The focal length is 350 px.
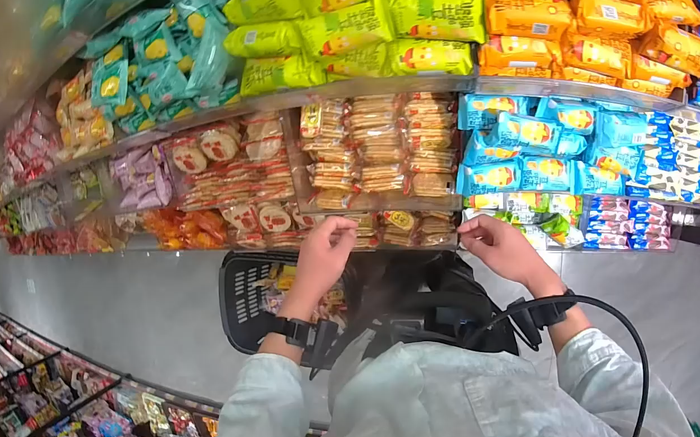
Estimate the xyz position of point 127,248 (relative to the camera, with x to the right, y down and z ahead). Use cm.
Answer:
(-86.4, 8.4, 113.0)

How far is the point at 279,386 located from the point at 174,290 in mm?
1598

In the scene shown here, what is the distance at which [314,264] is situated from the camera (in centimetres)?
48.5

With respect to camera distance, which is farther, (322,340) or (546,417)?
(322,340)

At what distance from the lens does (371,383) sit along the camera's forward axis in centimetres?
40.6

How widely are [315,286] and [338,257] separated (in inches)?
2.13

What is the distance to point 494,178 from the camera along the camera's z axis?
500mm

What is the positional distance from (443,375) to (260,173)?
515 millimetres

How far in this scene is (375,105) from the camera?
1.903 feet

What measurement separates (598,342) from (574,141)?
30.6cm

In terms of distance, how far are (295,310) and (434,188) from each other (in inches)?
12.75

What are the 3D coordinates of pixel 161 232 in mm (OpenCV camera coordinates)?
(-566, 24, 924)

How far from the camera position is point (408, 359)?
377 millimetres

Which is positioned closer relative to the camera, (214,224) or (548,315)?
(548,315)

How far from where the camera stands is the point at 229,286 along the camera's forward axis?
1.20 meters

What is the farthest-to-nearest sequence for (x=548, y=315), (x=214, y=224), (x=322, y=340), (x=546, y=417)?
(x=214, y=224), (x=322, y=340), (x=548, y=315), (x=546, y=417)

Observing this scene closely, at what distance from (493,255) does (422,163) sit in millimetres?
225

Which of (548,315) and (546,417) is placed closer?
(546,417)

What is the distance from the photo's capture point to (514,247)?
0.43m

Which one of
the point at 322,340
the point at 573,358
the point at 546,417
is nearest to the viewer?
the point at 546,417

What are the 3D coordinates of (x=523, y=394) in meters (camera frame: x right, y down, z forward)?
(0.158, 0.161, 0.259)

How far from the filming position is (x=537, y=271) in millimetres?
405

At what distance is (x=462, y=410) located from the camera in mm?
277
